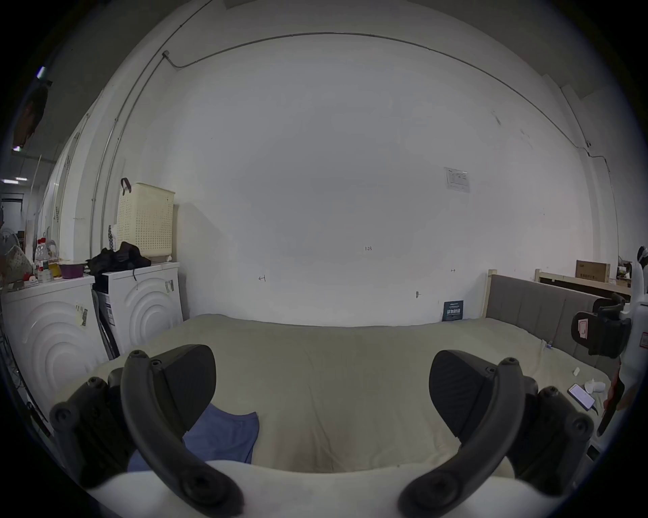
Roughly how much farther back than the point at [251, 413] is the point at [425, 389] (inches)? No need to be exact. 4 inches
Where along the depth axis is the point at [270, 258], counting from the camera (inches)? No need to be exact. 45 inches
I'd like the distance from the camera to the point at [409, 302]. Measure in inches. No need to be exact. 44 inches
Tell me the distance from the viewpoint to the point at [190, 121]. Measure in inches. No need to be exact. 43 inches
